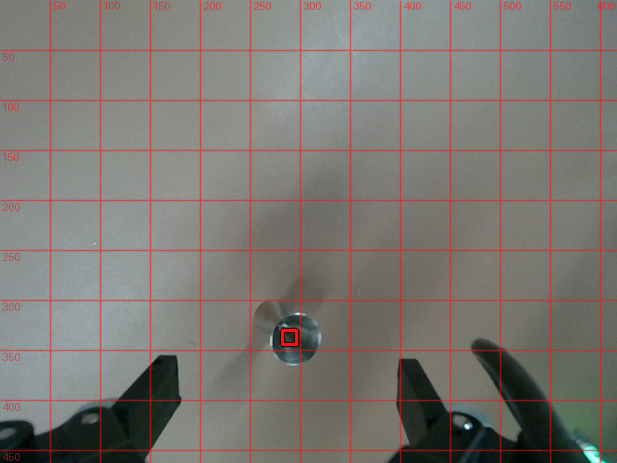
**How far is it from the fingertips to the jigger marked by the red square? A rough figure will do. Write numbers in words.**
Twenty centimetres

